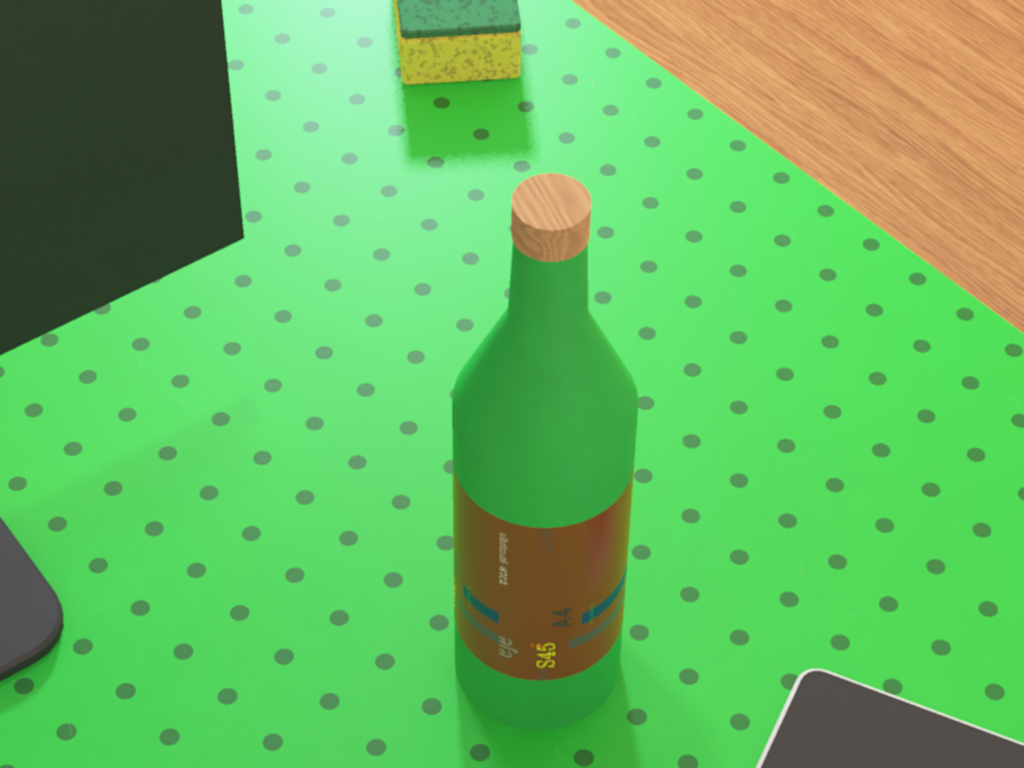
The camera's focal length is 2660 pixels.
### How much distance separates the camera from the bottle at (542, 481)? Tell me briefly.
Estimated at 1.06 metres.

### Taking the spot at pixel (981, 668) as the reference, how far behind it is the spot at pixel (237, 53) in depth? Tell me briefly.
By about 0.27 metres.

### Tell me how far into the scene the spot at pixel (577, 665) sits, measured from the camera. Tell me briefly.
It's about 1.17 metres away.

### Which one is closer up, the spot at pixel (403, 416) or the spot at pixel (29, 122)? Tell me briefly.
The spot at pixel (29, 122) sits closer.

